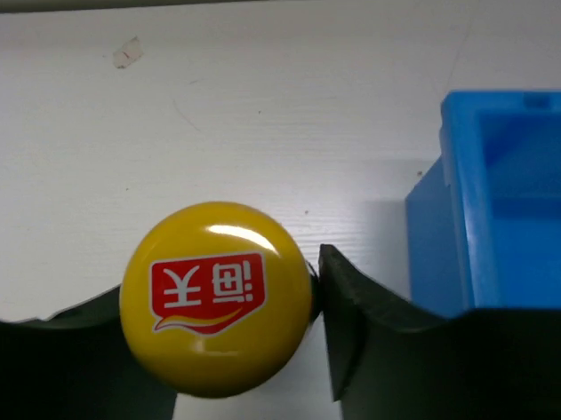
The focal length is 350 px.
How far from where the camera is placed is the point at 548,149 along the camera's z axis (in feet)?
0.581

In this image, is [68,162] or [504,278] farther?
[68,162]

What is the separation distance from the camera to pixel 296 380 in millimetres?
225

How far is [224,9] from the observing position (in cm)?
31.1

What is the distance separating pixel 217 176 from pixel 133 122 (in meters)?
0.087

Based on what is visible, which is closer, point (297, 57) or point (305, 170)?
point (305, 170)

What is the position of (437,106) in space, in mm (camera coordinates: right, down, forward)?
(123, -81, 274)

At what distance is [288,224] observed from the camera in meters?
0.254

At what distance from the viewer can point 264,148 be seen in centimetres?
27.1

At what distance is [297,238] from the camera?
0.251 meters

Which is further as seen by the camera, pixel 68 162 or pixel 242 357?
pixel 68 162

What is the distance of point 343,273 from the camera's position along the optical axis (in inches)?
4.15

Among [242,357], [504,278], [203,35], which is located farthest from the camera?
[203,35]

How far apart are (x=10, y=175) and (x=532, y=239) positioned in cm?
39.8

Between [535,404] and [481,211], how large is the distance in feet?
0.409

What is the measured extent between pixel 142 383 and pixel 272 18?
31.0 cm

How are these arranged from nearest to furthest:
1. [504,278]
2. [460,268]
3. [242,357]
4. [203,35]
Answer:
[242,357]
[460,268]
[504,278]
[203,35]

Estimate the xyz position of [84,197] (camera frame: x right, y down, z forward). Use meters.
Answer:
(-0.153, -0.010, 0.267)

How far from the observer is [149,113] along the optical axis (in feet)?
0.936

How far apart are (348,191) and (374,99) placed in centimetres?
8.1

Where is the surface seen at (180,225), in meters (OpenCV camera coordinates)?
(-0.022, 0.003, 0.076)

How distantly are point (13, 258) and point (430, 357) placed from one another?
1.010ft

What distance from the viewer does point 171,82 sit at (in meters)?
0.293
